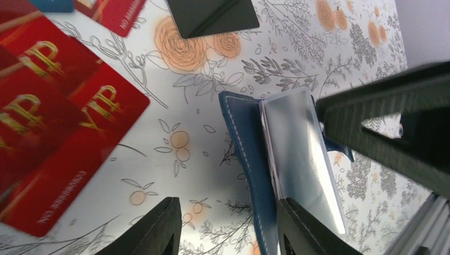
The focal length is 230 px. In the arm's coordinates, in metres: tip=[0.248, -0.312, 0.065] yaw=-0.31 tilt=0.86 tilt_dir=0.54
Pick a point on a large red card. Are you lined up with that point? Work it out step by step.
Large red card: at (45, 50)
Spot straight below the gripper: (172, 196)
Error right in the picture ~ -0.070 m
Error up in the picture ~ 0.074 m
Picture right, in the arm's axes = (cos(yaw), sin(yaw)) = (cos(-0.31), sin(-0.31)) = (0.952, -0.305)
Picture up, in the arm's axes = (-sin(yaw), cos(yaw)) = (0.305, 0.952)
Move = error right * picture right + error up * picture up = -0.070 * (0.952, -0.305) + 0.074 * (0.305, 0.952) = (-0.044, 0.092) m
Goal = tip + move = (0.248, -0.312) + (-0.044, 0.092) = (0.204, -0.220) m
Length of the move = sqrt((-0.044)**2 + 0.092**2) = 0.102 m
Lined up (within 0.02 m)? 0.102 >= 0.02, so no
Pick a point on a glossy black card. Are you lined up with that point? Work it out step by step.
Glossy black card: at (204, 17)
Spot straight below the gripper: (172, 196)
Error right in the picture ~ 0.020 m
Error up in the picture ~ 0.128 m
Picture right, in the arm's axes = (cos(yaw), sin(yaw)) = (cos(-0.31), sin(-0.31)) = (0.952, -0.305)
Picture up, in the arm's axes = (-sin(yaw), cos(yaw)) = (0.305, 0.952)
Move = error right * picture right + error up * picture up = 0.020 * (0.952, -0.305) + 0.128 * (0.305, 0.952) = (0.058, 0.116) m
Goal = tip + move = (0.248, -0.312) + (0.058, 0.116) = (0.306, -0.196) m
Length of the move = sqrt(0.058**2 + 0.116**2) = 0.130 m
Lined up (within 0.02 m)? 0.130 >= 0.02, so no
